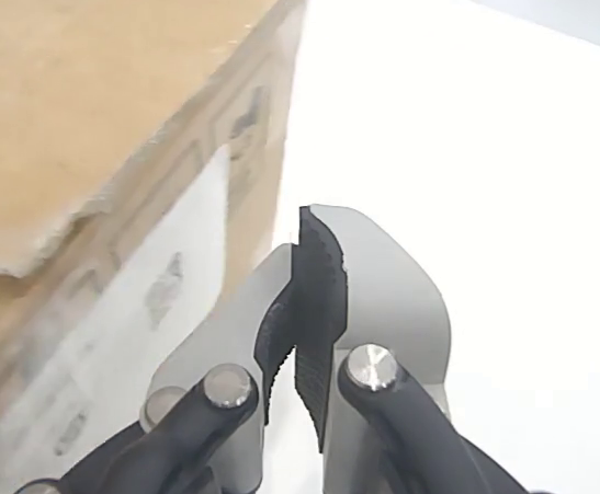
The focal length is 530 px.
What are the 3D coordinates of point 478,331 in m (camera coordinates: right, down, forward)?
(0.090, 0.045, 0.273)

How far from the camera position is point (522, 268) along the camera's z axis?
298 mm

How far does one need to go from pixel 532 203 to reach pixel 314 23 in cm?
21.5

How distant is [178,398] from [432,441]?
41mm

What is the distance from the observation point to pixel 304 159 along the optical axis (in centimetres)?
32.6

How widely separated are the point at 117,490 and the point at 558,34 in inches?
19.30

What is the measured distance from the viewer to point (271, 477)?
224mm

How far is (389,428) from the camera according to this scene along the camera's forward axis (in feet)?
0.26

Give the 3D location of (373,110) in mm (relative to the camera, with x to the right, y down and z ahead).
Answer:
(46, -92, 359)

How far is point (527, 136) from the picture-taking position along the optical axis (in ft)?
1.19

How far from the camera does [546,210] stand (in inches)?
12.82

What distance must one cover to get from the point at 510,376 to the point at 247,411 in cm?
21.3

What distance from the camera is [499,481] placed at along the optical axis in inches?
2.98

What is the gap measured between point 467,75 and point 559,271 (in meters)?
0.17

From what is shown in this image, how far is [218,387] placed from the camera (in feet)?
0.28

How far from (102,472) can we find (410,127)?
0.32 metres

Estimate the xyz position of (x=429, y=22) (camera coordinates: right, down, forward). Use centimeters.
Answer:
(10.1, -18.2, 42.5)

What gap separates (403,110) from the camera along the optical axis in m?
0.36
